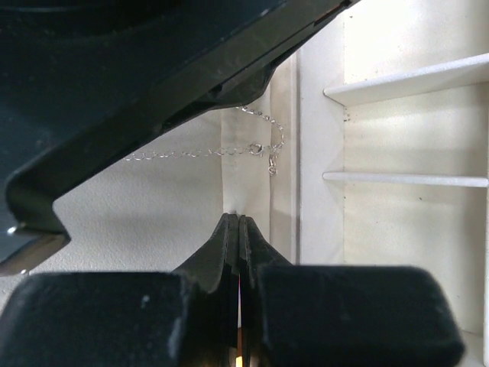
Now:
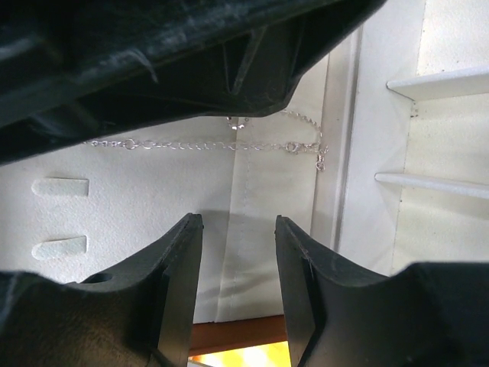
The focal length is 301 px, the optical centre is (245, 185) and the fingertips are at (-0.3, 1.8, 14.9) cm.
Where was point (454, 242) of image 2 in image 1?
[395, 229]
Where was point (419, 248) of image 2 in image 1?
[363, 241]
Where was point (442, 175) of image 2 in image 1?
[376, 170]
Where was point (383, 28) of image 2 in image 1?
[316, 42]
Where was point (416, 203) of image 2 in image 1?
[357, 199]
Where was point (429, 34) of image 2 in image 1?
[350, 49]
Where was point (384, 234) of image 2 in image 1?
[335, 230]
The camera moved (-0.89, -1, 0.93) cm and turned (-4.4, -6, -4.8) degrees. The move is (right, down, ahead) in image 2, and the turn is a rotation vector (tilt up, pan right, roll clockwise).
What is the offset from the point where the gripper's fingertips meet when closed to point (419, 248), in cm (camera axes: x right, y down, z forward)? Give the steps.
Same point in image 1: (363, 241)
Lens distortion: small
With the camera's turn undone = (363, 241) rotated by (4.4, 6, 4.8) degrees = (395, 231)
Disparity in x = 395 - 419 = -24 px
Pixels from centre = 395 - 245 = 150 px
Depth = (focal length · move right - pixels from centre · move ahead) / disparity = (301 · (-0.89) - 150 · 0.93) / (-24) = (-267.89 - 139.5) / (-24) = -407.39 / (-24) = 17.0 cm
Right of the camera = (x - centre x) · depth / focal length = (419 - 245) · 17.0 / 301 = 9.8 cm
Down from the camera = (y - centre y) · depth / focal length = (248 - 185) · 17.0 / 301 = 3.6 cm
From the fingertips = (right, down, depth) - fingertips = (9.8, 3.6, 17.0) - (-0.3, 1.8, 14.9) = (10.1, 1.8, 2.1) cm
Between the fingers? no
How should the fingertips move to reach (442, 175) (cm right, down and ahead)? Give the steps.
Same point in image 1: (376, 170)
Lens distortion: small
With the camera's turn undone = (376, 170) rotated by (4.4, 6, 4.8) degrees = (418, 158)
Disparity in x = 418 - 442 = -24 px
Pixels from centre = 418 - 245 = 173 px
Depth = (focal length · move right - pixels from centre · move ahead) / disparity = (301 · (-0.89) - 173 · 0.93) / (-24) = (-267.89 - 160.89) / (-24) = -428.78 / (-24) = 17.9 cm
Right of the camera ≈ 11.9 cm
Down from the camera ≈ -0.6 cm
From the fingertips = (right, down, depth) - fingertips = (11.9, -0.6, 17.9) - (-0.3, 1.8, 14.9) = (12.2, -2.4, 3.0) cm
Between the fingers? no
